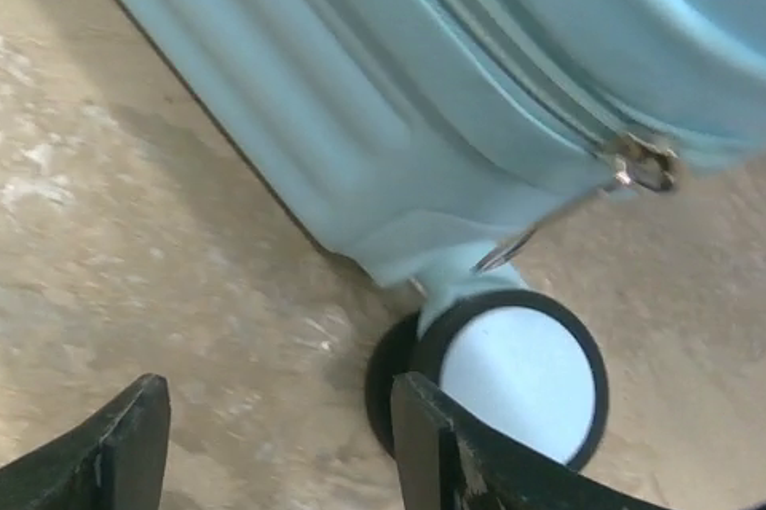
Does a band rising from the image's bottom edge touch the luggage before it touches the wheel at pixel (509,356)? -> no
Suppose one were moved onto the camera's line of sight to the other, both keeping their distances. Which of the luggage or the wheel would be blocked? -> the wheel
